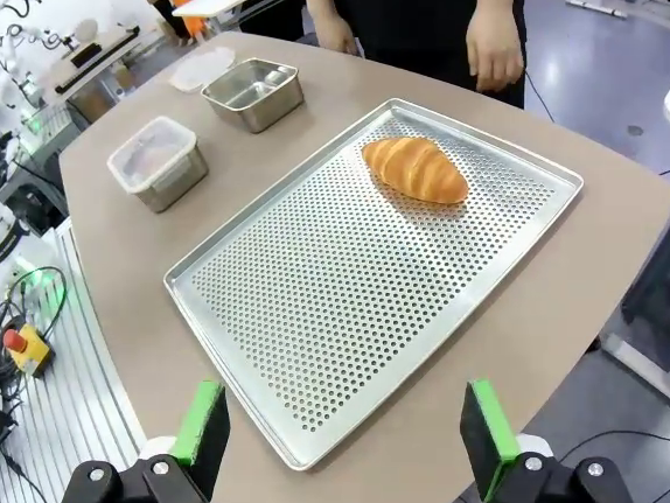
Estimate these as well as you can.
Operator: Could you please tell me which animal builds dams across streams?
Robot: The beaver
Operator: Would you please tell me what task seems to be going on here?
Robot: Probably picking up or placing food
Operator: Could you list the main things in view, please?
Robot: Croissant, perforated tray, two metal containers, table, gripper jaws, person
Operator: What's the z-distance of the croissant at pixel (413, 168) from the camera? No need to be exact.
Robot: About 433 mm.
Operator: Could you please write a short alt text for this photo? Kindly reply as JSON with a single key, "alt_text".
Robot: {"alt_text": "A croissant on a perforated metal tray on a table, with two metal containers nearby and a gripper's jaws in the foreground."}
